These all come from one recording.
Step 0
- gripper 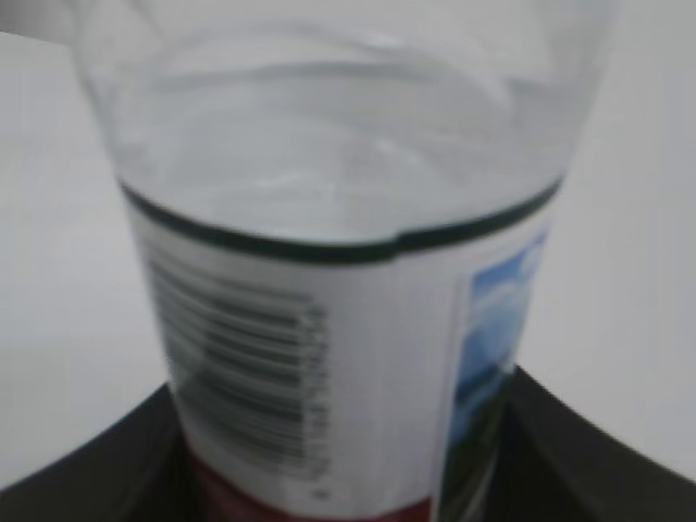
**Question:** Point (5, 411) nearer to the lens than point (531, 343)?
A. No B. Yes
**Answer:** B. Yes

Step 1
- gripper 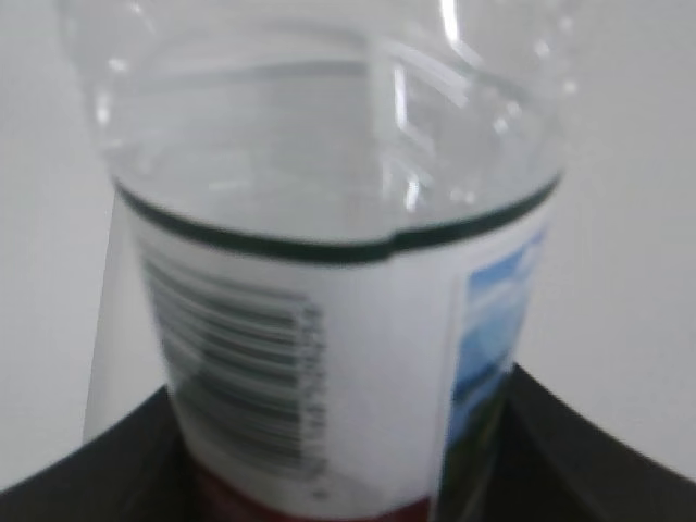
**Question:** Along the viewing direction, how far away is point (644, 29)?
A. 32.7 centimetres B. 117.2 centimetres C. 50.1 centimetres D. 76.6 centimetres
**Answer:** A. 32.7 centimetres

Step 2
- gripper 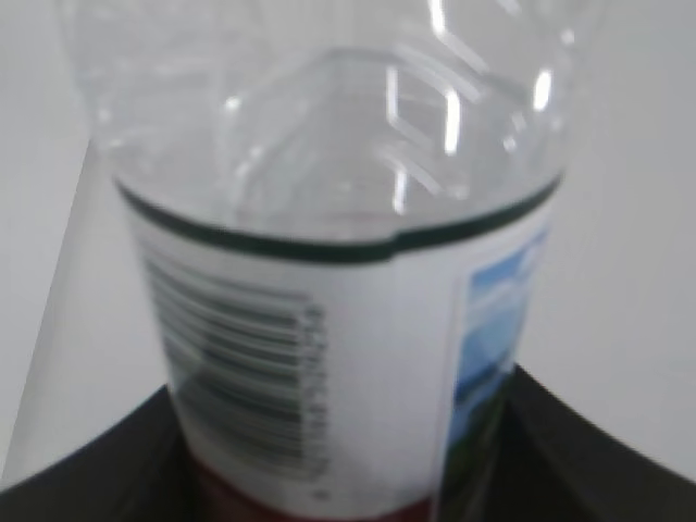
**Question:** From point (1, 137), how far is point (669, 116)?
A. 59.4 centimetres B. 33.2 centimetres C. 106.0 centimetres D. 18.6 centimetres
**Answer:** B. 33.2 centimetres

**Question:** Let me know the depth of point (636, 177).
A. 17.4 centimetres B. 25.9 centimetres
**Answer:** B. 25.9 centimetres

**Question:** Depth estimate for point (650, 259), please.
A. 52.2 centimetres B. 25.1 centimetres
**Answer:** B. 25.1 centimetres

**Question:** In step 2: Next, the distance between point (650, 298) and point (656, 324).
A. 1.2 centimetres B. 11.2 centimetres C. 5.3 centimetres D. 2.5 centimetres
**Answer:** A. 1.2 centimetres

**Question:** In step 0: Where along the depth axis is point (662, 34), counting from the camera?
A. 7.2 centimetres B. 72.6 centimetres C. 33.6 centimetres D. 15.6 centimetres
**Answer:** C. 33.6 centimetres

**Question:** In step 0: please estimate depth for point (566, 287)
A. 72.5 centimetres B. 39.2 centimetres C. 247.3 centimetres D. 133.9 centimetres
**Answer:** B. 39.2 centimetres

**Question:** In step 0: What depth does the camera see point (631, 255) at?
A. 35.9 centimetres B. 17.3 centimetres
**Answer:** A. 35.9 centimetres

